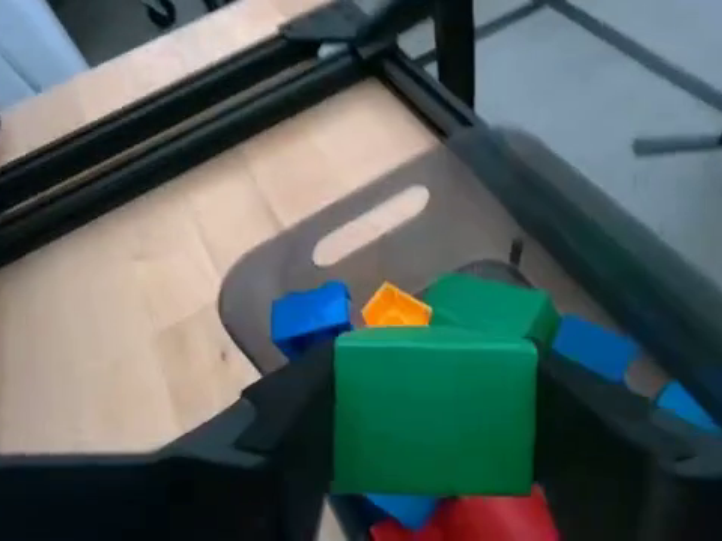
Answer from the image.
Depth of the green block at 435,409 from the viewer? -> Close to 3.5 inches.
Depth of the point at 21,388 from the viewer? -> Close to 11.0 inches.
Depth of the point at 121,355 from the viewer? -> Close to 10.9 inches.
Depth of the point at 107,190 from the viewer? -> Close to 13.2 inches.
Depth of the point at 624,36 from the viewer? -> Close to 56.9 inches.
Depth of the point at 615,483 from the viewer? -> Close to 2.6 inches.
